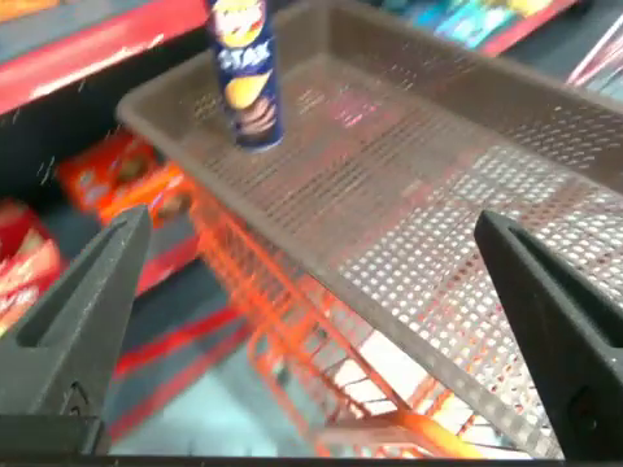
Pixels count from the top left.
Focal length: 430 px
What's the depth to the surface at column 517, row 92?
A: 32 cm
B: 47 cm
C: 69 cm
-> B
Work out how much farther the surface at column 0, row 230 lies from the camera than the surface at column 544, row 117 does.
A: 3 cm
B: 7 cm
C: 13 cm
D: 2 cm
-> C
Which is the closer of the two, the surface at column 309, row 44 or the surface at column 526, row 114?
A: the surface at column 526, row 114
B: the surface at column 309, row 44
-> A
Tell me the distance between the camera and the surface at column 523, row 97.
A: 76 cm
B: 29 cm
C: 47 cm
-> C
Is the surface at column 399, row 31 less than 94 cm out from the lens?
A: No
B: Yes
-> B
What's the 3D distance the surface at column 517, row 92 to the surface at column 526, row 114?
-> 3 cm.
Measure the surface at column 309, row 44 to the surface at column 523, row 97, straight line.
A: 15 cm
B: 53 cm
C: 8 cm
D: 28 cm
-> D
